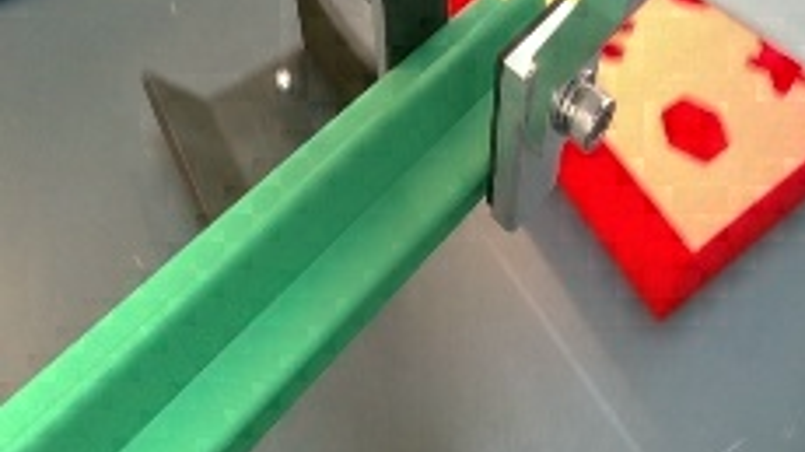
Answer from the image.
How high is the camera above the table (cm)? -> It's 25.0 cm up.
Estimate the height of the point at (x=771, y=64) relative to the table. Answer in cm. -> It's 4.7 cm up.
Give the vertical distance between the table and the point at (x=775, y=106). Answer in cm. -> It's 5.0 cm up.
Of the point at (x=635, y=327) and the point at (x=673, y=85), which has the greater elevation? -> It's the point at (x=673, y=85).
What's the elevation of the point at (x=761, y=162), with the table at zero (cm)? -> Its height is 5.0 cm.
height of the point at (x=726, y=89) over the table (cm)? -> Its height is 5.0 cm.
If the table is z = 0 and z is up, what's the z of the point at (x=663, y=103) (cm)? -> Its height is 5.0 cm.
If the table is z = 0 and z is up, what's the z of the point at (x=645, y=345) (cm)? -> Its height is 0.0 cm.
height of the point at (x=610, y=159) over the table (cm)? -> It's 4.5 cm up.
